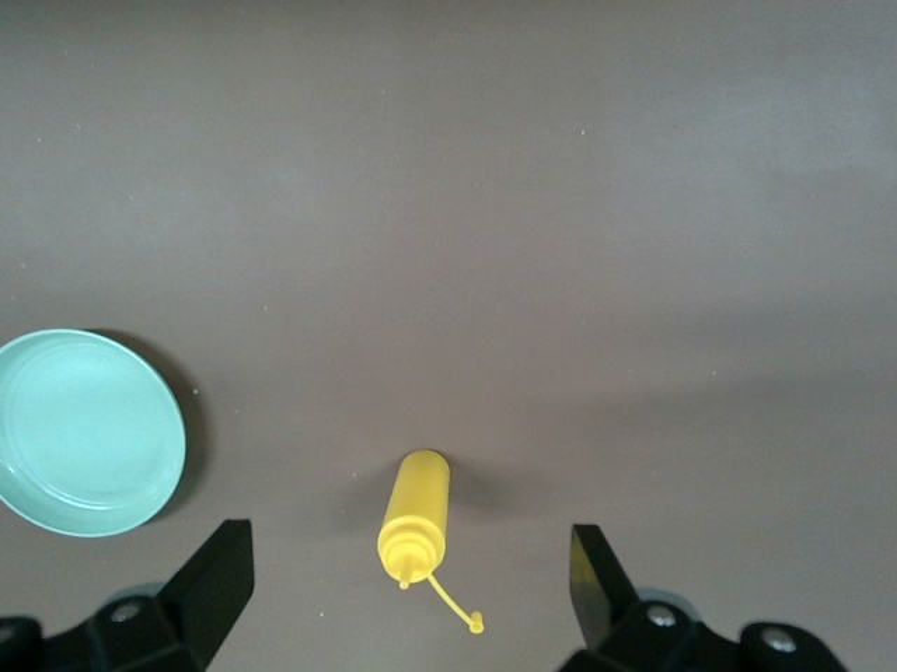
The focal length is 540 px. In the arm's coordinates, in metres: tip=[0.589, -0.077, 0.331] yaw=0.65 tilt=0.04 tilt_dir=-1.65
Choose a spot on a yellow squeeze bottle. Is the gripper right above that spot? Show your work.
Yellow squeeze bottle: pixel (412, 532)
Where the gripper would land: (446, 350)
Offset right in the image ≈ -0.020 m
Offset up in the image ≈ -0.100 m
Image right, in the arm's axes = (cos(yaw), sin(yaw)) = (cos(0.65), sin(0.65)) = (0.796, 0.605)
Image up, in the arm's axes = (-sin(yaw), cos(yaw)) = (-0.605, 0.796)
Move = offset right × image right + offset up × image up = -0.020 × (0.796, 0.605) + (-0.100) × (-0.605, 0.796) = (0.045, -0.092) m
Target = tip + move = (0.589, -0.077) + (0.045, -0.092) = (0.634, -0.169) m
Length of the move = √(0.045² + (-0.092)²) = 0.102 m
Lined up (within 0.02 m)? 0.102 ≥ 0.02, so no
